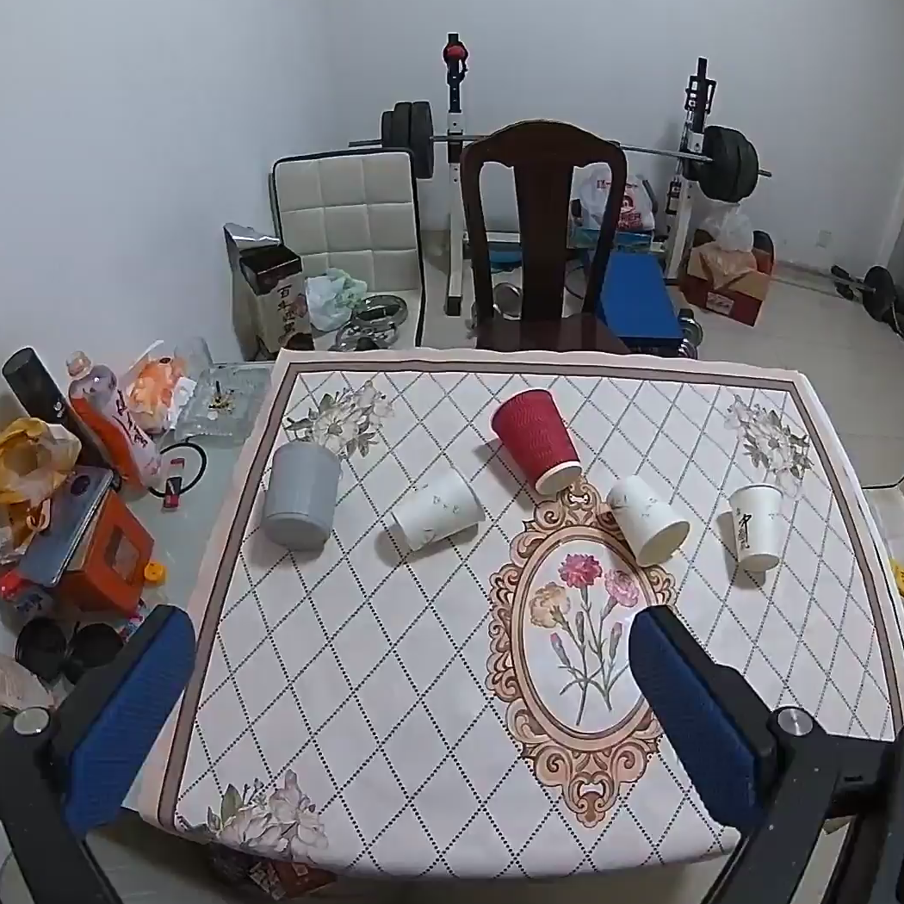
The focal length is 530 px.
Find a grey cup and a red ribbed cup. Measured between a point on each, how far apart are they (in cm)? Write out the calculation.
Grey cup: pixel (301, 493), depth: about 56.9 cm
Red ribbed cup: pixel (535, 430), depth: about 60.6 cm
Gap across the image: about 27.3 cm
Depth gap = 60.6 - 56.9 = 3.7 cm
Total distance = sqrt(gap across the image^2 + depth gap^2) = sqrt(27.3^2 + 3.7^2) = 27.5 cm
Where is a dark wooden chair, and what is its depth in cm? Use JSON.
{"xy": [537, 232], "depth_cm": 122.2}
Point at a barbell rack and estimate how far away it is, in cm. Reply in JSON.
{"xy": [693, 140], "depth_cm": 163.3}
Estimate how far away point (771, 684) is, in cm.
43.5
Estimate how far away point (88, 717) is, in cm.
7.1
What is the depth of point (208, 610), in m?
0.560
